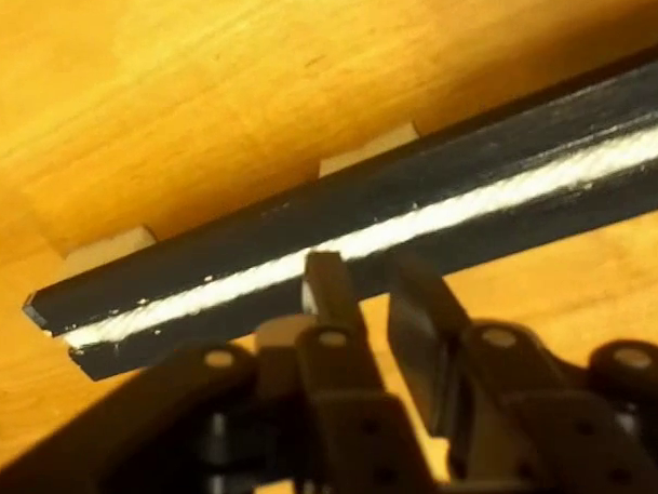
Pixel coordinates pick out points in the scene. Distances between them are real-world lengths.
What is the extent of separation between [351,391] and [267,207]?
0.28 metres

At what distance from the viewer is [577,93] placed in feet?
1.06

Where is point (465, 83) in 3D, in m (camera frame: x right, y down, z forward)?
(0.064, -0.078, 0.387)

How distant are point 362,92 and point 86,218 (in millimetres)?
186

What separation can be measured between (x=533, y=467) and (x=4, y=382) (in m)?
0.55

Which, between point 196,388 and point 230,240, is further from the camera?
point 230,240

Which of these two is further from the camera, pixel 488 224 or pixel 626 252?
pixel 626 252

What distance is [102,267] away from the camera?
42.0cm

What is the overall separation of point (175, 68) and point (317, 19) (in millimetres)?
77

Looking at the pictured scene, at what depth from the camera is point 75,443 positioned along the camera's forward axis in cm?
9.8

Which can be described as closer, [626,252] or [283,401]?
[283,401]

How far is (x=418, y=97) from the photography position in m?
0.39

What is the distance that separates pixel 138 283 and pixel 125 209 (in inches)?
2.46

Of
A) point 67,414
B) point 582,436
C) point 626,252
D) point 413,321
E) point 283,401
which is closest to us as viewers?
point 582,436

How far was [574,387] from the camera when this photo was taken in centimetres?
12.2

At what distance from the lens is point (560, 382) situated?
0.12 metres

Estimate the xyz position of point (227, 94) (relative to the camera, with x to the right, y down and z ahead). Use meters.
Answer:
(-0.052, -0.078, 0.401)

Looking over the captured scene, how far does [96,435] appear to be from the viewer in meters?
0.10

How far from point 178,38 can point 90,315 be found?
160 millimetres

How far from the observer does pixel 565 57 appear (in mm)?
374

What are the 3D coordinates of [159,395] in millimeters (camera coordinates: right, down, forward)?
(-24, 21, 110)

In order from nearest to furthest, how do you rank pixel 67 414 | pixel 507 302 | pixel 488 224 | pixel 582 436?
pixel 582 436 → pixel 488 224 → pixel 507 302 → pixel 67 414

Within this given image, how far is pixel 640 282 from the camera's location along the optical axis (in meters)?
0.45
